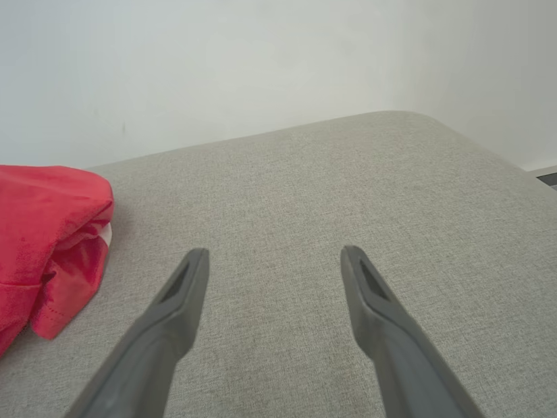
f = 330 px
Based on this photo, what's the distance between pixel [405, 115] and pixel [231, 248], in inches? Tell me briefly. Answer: My estimate is 13.9 inches.
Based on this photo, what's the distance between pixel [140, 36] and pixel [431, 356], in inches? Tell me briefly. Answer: My estimate is 24.1 inches.
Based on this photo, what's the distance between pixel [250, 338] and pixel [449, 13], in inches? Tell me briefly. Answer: My estimate is 25.7 inches.
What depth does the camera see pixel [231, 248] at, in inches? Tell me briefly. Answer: Looks like 10.2 inches.
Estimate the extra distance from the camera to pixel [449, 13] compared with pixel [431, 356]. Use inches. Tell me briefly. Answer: Pixel [449, 13] is 20.5 inches farther back.
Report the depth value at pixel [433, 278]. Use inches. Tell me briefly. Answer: Depth: 8.4 inches.
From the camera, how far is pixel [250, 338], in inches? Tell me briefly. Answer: The camera is 7.6 inches from pixel [250, 338].
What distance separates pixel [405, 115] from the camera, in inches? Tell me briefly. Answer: The depth is 19.0 inches.
